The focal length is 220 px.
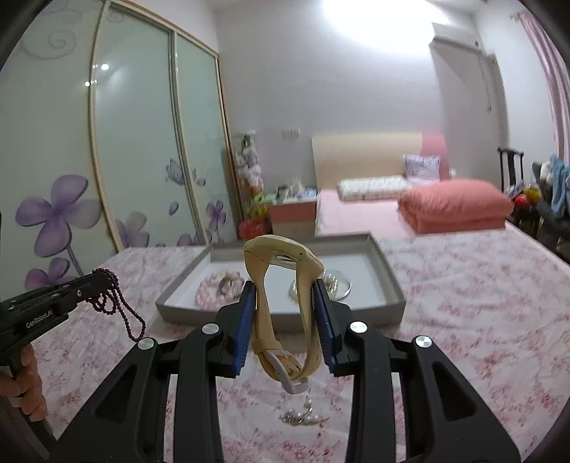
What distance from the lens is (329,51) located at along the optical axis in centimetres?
169.7

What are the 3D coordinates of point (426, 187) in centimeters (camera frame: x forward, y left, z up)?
(112.5, -87.0, 27.1)

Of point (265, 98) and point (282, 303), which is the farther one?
point (265, 98)

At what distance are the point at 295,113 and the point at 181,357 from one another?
2330mm

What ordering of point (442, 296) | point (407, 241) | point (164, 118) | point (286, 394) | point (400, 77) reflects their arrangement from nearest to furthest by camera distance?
point (286, 394) → point (442, 296) → point (407, 241) → point (164, 118) → point (400, 77)

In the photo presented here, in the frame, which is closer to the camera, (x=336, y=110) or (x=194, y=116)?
(x=194, y=116)

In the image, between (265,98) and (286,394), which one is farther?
(265,98)

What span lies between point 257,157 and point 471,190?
188.5 centimetres

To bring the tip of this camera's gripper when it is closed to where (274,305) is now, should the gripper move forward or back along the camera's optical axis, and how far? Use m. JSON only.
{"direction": "forward", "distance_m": 0.162}

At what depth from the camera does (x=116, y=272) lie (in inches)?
17.51

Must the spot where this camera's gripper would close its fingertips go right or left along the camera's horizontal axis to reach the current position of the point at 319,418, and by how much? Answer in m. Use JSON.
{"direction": "right", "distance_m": 0.028}

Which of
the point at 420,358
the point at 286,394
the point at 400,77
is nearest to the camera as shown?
the point at 420,358

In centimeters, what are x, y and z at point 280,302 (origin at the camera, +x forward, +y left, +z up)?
(29.6, 0.6, -9.9)

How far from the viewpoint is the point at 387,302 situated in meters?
0.251

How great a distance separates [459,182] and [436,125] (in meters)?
1.246

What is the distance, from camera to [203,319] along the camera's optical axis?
0.250 metres

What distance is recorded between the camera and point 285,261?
0.125 m

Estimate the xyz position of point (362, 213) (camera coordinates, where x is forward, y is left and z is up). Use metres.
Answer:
(1.471, -0.540, 0.123)

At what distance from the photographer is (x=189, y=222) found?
1.571 m

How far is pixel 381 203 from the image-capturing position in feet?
5.285

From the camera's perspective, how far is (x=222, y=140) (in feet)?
6.880

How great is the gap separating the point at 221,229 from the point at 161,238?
2.564 feet

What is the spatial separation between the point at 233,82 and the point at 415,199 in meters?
2.161

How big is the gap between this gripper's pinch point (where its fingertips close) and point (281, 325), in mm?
125

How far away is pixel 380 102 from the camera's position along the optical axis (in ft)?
5.944

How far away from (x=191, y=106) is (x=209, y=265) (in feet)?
5.536

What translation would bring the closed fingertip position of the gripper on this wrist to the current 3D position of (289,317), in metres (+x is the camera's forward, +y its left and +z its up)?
(0.097, -0.004, -0.057)
